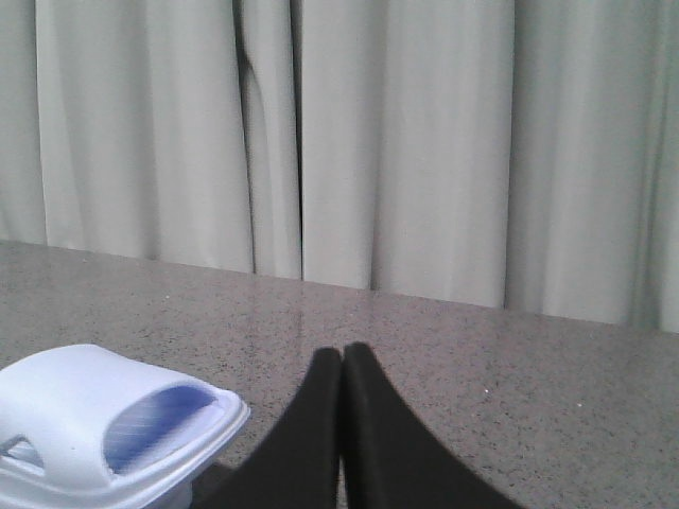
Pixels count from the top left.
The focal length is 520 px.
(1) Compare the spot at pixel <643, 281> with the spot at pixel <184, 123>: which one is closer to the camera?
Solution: spot at pixel <643, 281>
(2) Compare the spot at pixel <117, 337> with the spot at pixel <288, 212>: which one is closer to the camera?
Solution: spot at pixel <117, 337>
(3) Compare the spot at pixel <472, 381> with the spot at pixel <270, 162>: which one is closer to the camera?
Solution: spot at pixel <472, 381>
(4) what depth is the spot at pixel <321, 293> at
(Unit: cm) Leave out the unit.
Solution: 66.5
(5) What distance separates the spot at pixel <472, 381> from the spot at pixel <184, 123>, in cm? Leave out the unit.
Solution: 51.5
